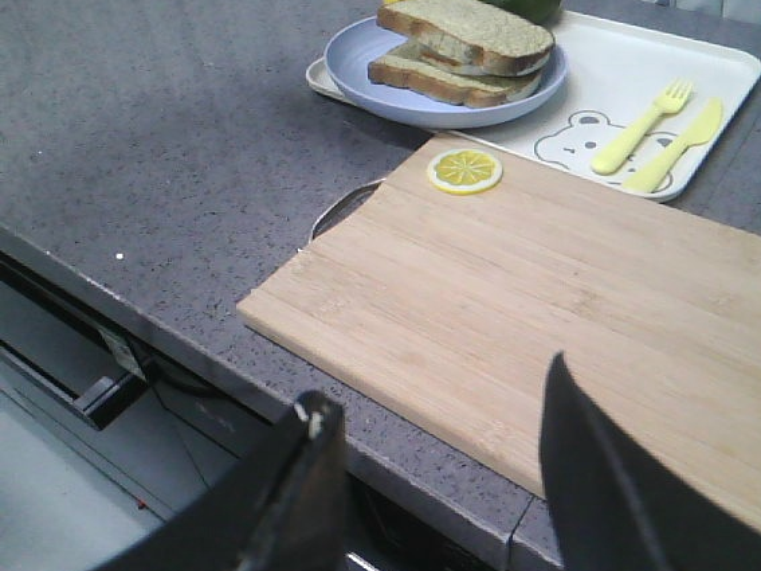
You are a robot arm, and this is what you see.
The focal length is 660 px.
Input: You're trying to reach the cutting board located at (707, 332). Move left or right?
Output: right
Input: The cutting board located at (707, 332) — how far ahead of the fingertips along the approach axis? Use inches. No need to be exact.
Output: 10 in or so.
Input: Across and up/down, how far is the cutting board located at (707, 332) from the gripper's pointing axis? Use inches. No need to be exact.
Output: Go 6 in right and 4 in down.
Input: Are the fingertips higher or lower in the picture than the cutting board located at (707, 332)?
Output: The fingertips are lower in the picture.
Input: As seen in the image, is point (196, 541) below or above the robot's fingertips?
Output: In the image, point (196, 541) is below the robot's fingertips.
